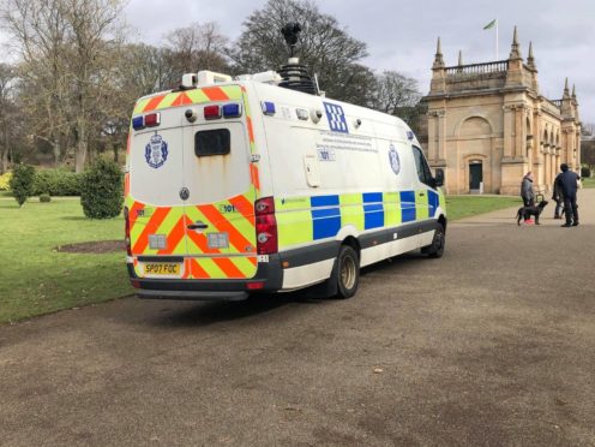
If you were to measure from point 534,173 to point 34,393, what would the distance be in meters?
49.1

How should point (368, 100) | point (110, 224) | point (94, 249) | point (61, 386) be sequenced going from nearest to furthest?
point (61, 386) < point (94, 249) < point (110, 224) < point (368, 100)

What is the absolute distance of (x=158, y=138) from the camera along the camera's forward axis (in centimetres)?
696

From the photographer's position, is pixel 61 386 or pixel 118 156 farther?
pixel 118 156

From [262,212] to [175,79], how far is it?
56.0 m

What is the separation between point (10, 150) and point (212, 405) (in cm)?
7311

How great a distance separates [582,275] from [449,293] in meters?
2.73

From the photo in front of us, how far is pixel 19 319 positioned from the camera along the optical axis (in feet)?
24.1

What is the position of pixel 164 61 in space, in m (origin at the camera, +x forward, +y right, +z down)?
(58.72, -13.16, -16.04)

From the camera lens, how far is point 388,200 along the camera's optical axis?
30.1 feet

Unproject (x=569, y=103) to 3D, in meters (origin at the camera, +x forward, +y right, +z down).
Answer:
(69.10, 32.41, -14.24)

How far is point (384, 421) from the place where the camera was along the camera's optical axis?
392cm

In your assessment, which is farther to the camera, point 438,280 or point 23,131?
point 23,131

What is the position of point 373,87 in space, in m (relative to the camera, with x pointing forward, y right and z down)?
(56.37, 7.35, -13.13)

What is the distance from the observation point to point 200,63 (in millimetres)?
56759

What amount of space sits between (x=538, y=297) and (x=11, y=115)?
225 ft

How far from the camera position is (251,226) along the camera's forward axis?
640 cm

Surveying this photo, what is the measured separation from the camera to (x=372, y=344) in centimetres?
572

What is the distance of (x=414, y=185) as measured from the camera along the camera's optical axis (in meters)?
10.3

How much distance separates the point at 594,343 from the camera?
556 centimetres

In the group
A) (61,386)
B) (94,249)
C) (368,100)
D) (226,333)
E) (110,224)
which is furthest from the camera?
(368,100)

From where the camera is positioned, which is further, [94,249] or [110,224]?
[110,224]

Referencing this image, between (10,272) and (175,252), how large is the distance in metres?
5.42
